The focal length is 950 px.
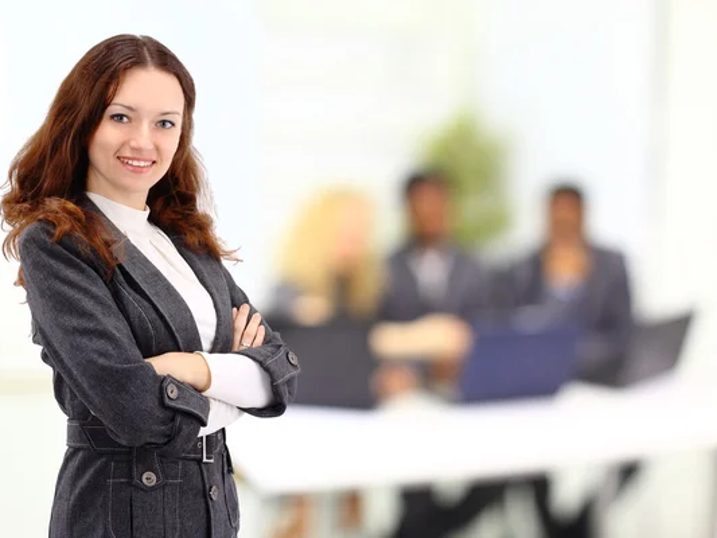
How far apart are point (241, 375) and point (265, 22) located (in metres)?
6.22

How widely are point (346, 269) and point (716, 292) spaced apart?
190cm

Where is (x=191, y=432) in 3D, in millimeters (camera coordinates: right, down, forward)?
(-158, 155, 907)

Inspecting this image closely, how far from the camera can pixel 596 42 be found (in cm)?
610

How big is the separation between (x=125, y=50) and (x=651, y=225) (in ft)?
15.2

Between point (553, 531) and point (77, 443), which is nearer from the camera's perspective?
point (77, 443)

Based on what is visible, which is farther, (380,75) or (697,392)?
(380,75)

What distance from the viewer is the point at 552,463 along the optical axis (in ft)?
8.41

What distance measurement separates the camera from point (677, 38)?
4.90 meters

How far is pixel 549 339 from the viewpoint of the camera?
287cm

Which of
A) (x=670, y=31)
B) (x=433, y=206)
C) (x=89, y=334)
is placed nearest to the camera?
(x=89, y=334)

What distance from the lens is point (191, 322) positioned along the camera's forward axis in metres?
0.96

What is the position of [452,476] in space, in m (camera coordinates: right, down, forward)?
(0.24, 0.52, 2.40)

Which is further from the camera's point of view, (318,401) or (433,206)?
(433,206)

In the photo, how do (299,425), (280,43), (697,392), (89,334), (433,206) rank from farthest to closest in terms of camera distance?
(280,43), (433,206), (697,392), (299,425), (89,334)

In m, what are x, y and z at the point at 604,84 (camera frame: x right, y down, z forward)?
(1.54, -1.16, 5.97)

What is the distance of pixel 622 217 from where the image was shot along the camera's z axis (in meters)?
5.62

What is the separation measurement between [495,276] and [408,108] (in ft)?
10.8

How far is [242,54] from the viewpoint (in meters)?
2.25

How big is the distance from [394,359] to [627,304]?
1299mm

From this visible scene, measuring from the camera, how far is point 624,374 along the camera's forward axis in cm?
335

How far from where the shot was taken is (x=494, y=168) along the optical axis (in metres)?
7.05

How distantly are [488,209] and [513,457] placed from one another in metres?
4.51
